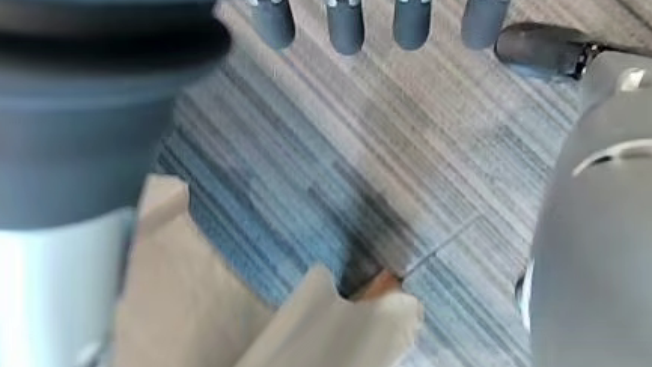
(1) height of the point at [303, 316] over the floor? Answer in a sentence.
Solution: It's 9.3 inches up.
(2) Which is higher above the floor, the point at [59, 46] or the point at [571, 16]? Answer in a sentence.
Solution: The point at [59, 46] is higher.
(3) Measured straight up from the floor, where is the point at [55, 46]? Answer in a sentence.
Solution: Its height is 25.3 inches.
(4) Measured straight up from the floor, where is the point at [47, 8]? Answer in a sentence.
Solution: Its height is 25.4 inches.
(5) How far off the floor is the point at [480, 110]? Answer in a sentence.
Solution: It's 0.0 inches up.
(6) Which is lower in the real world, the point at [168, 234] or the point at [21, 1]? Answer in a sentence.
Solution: The point at [168, 234] is lower.
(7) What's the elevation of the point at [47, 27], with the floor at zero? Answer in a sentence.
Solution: Its height is 25.4 inches.
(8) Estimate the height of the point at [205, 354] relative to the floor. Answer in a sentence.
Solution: It's 13.1 inches up.
